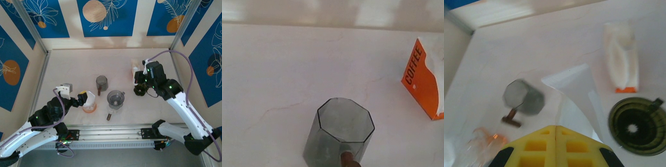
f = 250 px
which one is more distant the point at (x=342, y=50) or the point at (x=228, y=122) The point at (x=342, y=50).
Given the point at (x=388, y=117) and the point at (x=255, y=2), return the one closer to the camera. The point at (x=388, y=117).
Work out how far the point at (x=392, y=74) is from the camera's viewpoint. 633 mm.
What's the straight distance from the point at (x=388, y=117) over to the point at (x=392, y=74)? 153 mm.
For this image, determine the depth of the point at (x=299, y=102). 488 mm.
